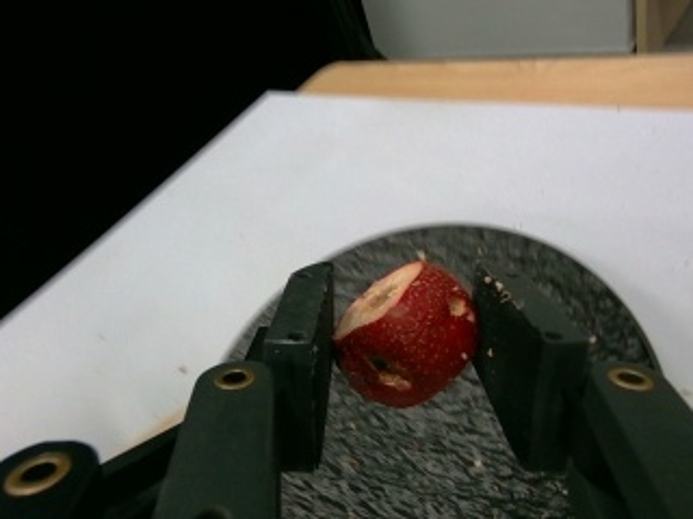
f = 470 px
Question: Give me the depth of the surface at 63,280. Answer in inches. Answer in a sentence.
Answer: That's 18.5 inches.

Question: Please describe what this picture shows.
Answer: A black two-jaw gripper holds a red, speckled item with a pale cut area above a dark, textured disc on a white surface.

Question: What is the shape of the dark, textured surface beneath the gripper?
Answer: It is round.

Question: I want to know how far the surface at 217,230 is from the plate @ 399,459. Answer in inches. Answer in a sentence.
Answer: The distance is about 10.7 inches.

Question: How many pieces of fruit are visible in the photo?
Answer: One piece

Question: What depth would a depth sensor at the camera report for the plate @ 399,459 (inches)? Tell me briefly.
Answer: 7.8 inches or so.

